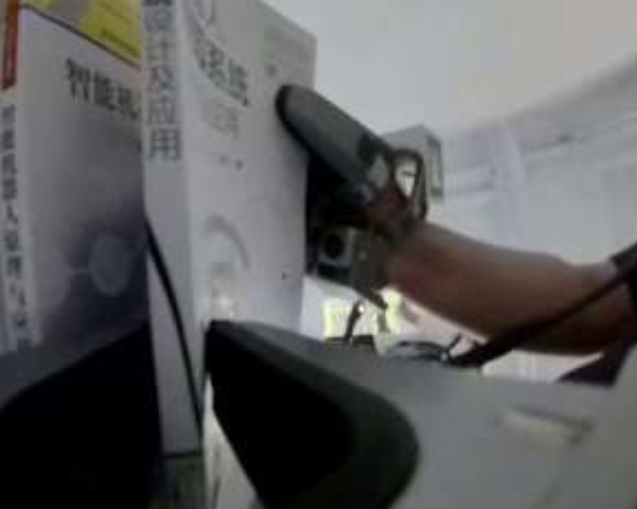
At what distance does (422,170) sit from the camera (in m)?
0.27

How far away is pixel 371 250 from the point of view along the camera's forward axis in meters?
0.27

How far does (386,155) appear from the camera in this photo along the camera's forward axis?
9.64 inches

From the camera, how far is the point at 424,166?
26.7 centimetres

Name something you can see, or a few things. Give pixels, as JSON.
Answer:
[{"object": "yellow book", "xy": [51, 104]}, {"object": "white book", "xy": [234, 161]}]

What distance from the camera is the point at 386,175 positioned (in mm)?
246
